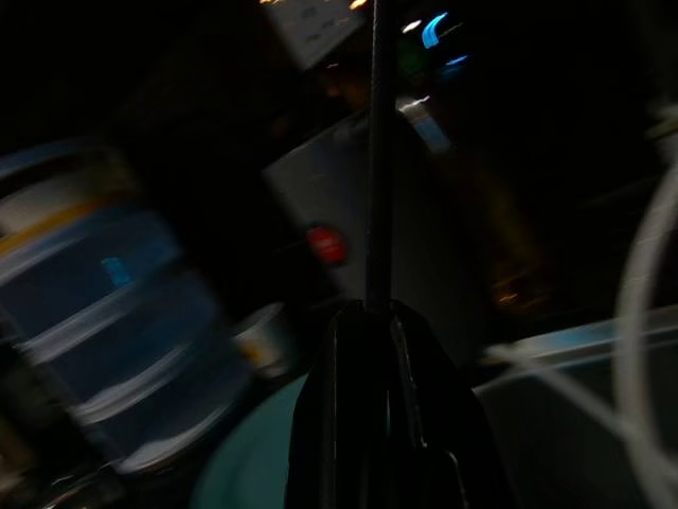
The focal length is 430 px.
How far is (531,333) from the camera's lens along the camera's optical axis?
0.41m

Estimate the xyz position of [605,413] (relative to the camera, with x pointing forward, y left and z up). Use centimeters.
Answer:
(32.6, -20.8, -13.1)

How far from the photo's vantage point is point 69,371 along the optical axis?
0.52 m

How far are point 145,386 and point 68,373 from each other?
91mm

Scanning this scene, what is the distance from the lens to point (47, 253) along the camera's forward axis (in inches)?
20.15

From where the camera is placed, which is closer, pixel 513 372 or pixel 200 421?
pixel 513 372

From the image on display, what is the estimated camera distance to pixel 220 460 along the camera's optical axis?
1.461ft

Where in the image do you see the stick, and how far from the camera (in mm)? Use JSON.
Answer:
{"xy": [376, 159], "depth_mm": 95}

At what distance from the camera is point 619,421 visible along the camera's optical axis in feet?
1.05

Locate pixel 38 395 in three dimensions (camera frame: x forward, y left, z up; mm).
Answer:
(778, 553, -277)

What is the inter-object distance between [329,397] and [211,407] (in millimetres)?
579

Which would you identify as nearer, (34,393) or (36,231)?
(36,231)

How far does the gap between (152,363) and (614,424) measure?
519 mm

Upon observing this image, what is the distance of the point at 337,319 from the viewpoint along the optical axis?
9.0 cm

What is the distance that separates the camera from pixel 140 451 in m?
0.55

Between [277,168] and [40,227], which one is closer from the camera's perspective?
[277,168]

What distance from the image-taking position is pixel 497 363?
0.41 meters

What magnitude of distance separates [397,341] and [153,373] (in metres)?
0.56
